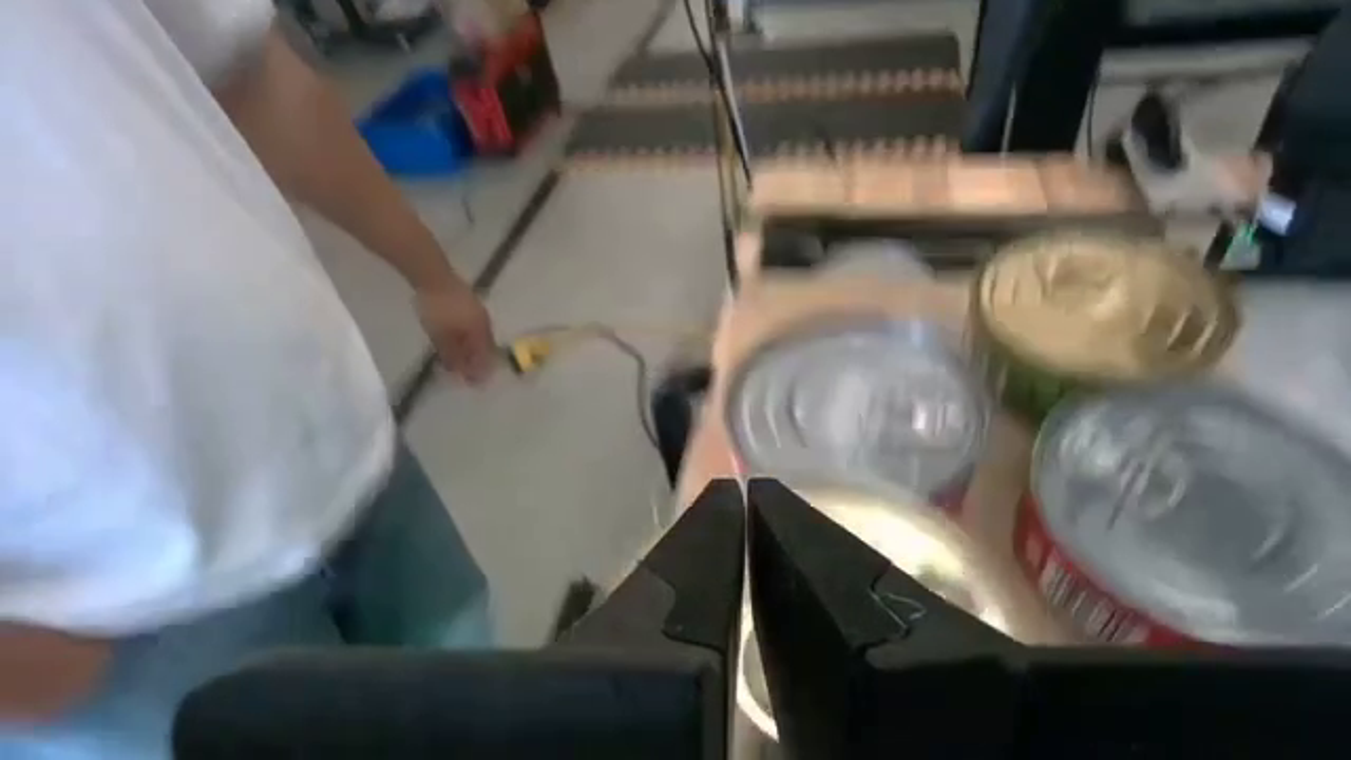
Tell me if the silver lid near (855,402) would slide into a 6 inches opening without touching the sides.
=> Yes
